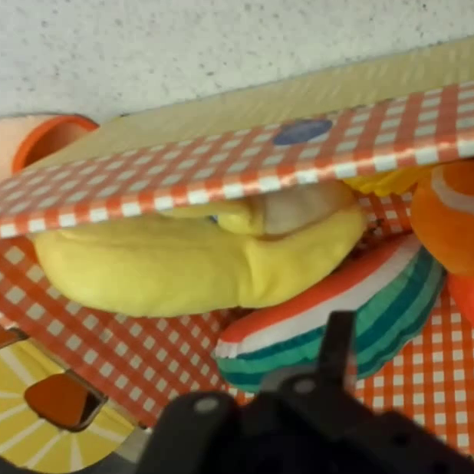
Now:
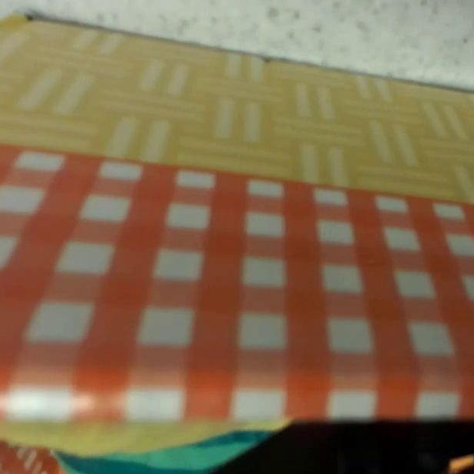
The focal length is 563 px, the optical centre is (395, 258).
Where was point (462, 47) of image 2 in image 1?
[370, 19]
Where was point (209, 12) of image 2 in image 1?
[210, 4]
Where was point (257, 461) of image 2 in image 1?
on the gripper
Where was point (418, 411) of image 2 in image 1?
on the gripper
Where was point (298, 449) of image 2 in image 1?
on the gripper
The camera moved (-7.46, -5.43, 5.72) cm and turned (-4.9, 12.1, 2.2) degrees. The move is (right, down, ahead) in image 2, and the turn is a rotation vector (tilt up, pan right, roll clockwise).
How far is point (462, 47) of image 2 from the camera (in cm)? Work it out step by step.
Match in image 1: (370, 19)
Lens distortion: small
Corrected for the turn = (370, 19) rotated by (4.9, -12.1, -2.2) degrees = (233, -46)
Disparity in x = 233 - 462 = -229 px
Pixels from centre = 233 - 395 = -162 px
Depth = (focal length * move right - pixels from centre * move ahead) / disparity = (563 * (-7.46) - (-162) * 5.72) / (-229) = (-4199.98 - (-926.64)) / (-229) = -3273.34 / (-229) = 14.3 cm
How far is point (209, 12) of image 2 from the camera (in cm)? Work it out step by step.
Match in image 1: (210, 4)
Lens distortion: small
Corrected for the turn = (210, 4) rotated by (4.9, -12.1, -2.2) degrees = (41, -77)
Disparity in x = 41 - 209 = -168 px
Pixels from centre = 41 - 395 = -354 px
Depth = (focal length * move right - pixels from centre * move ahead) / disparity = (563 * (-7.46) - (-354) * 5.72) / (-168) = (-4199.98 - (-2024.88)) / (-168) = -2175.1 / (-168) = 12.9 cm
